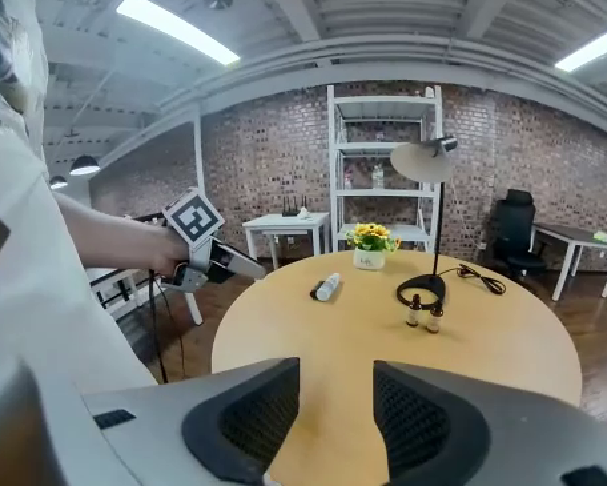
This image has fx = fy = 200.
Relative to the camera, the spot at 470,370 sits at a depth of 250 millimetres.
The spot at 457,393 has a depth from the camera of 48 millimetres.
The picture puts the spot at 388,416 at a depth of 76 millimetres.
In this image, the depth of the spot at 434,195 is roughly 1564 millimetres.
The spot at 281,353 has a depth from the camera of 393 millimetres.
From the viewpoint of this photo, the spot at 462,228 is 2043 millimetres away.
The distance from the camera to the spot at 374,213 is 2418 millimetres.
